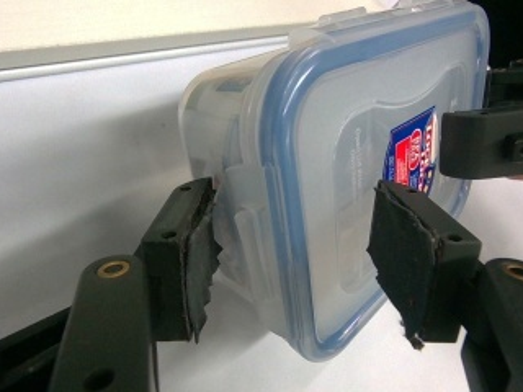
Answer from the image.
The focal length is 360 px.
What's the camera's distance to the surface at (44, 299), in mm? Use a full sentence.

The surface at (44, 299) sits 107 mm from the camera.

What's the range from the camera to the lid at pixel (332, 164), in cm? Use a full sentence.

The distance from the camera to the lid at pixel (332, 164) is 8.8 cm.

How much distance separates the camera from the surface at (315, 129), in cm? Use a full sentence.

From the lens, the surface at (315, 129) is about 8.2 cm away.

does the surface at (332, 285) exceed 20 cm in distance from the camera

no

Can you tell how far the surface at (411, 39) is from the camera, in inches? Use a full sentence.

The depth of the surface at (411, 39) is 3.9 in.

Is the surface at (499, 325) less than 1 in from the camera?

no

